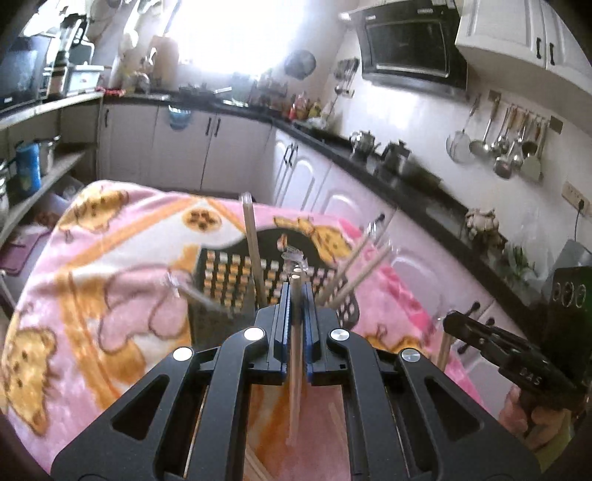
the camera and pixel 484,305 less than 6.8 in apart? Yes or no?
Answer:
No
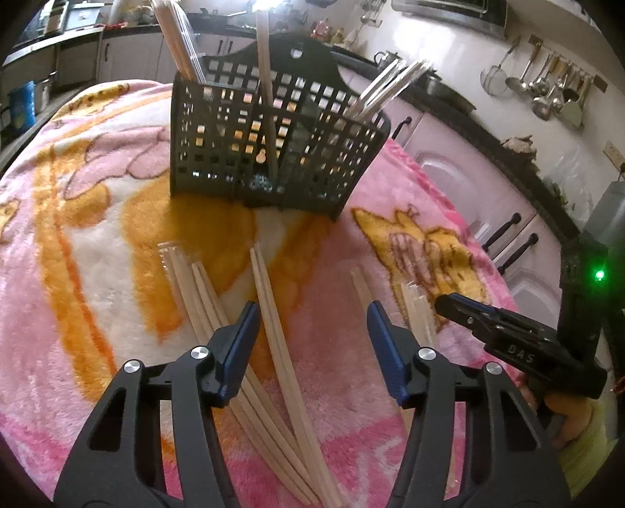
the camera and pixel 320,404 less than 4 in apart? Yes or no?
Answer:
No
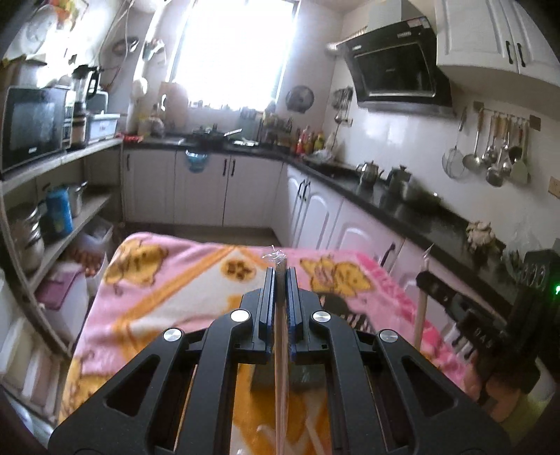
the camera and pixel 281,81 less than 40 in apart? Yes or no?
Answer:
No
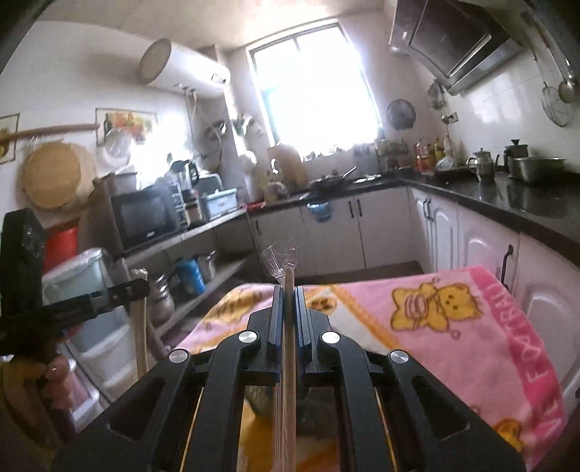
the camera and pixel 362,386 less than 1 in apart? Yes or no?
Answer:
No
